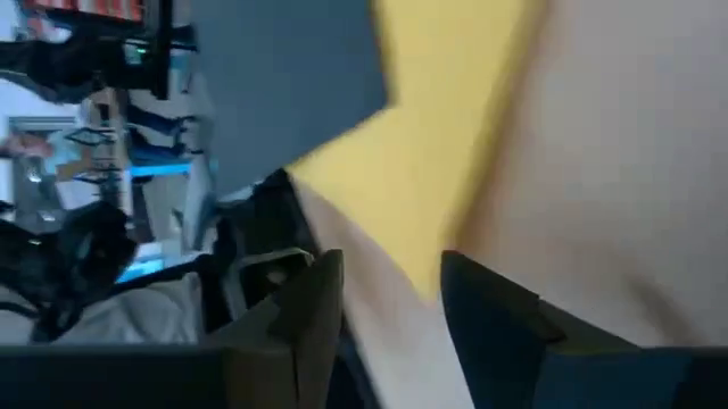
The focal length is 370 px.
the dark grey sheet @ x=291, y=63 lateral side relative to the gripper: left
wrist cam up-down from the gripper axis to the yellow sheet @ x=398, y=172: 15 mm up
forward distance from the gripper tips along the gripper's pointing direction to the yellow sheet @ x=398, y=172: 50 mm
the dark grey sheet @ x=291, y=63 vert. offset from the gripper's centerline, wrist cam: 58 mm up
